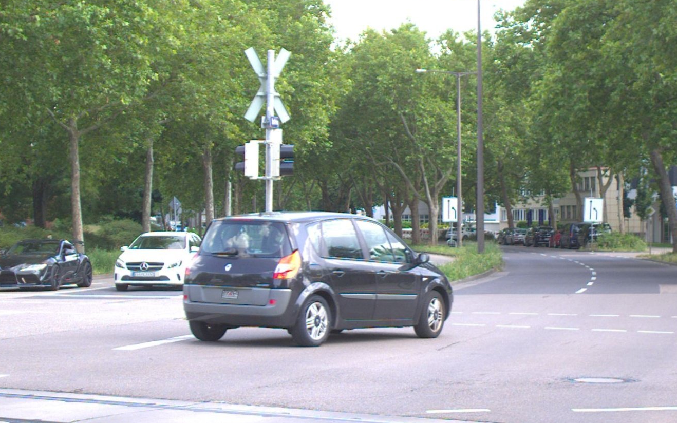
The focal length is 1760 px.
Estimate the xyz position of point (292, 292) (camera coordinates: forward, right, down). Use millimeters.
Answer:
(20192, -536, 930)

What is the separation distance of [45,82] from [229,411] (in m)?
39.2

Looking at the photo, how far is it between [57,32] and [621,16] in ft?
61.0

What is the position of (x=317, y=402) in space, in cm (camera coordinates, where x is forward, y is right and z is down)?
(1464, -17, 158)

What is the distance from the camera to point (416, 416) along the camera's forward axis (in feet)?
45.4

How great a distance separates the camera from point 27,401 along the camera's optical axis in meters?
14.7

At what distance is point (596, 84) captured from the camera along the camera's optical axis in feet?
225

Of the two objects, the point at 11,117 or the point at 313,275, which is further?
the point at 11,117

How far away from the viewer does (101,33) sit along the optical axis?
50953 millimetres

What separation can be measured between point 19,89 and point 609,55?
2025 centimetres

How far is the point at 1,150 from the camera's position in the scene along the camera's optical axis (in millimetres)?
58085

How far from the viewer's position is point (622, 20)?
187 feet

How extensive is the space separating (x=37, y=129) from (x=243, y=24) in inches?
337

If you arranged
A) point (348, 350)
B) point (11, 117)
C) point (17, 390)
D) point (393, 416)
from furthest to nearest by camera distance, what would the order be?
point (11, 117) → point (348, 350) → point (17, 390) → point (393, 416)

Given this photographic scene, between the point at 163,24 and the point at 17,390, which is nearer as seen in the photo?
the point at 17,390

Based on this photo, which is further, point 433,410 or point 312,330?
point 312,330

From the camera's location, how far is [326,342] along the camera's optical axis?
71.2ft

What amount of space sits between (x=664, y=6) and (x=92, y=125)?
25171 millimetres

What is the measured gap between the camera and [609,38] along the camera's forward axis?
196 ft

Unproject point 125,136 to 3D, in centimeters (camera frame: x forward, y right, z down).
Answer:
(6628, -806, -282)

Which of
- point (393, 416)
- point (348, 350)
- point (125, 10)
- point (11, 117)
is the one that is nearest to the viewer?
point (393, 416)

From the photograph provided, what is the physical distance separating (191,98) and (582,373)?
160ft

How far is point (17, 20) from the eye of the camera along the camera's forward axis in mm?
46873
